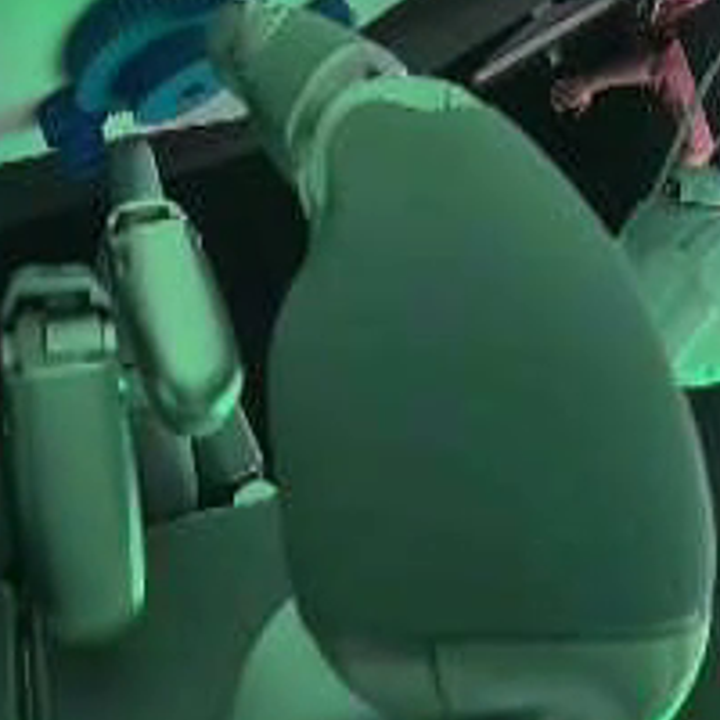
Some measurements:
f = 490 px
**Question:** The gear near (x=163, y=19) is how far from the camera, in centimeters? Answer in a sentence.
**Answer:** The gear near (x=163, y=19) sits 9.9 centimeters from the camera.

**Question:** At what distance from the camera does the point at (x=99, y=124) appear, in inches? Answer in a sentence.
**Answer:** Along the camera's viewing axis, the point at (x=99, y=124) is 5.1 inches out.

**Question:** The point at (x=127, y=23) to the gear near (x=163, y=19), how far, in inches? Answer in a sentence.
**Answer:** A straight line from the point at (x=127, y=23) to the gear near (x=163, y=19) would be 0.4 inches long.

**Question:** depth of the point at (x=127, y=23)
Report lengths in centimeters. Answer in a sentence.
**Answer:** Measured from the camera, the point at (x=127, y=23) is 9.5 centimeters away.

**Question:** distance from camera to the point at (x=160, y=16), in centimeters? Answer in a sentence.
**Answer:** Looking through the camera, the point at (x=160, y=16) is about 9.7 centimeters away.

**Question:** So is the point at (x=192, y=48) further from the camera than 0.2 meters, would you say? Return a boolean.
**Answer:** false

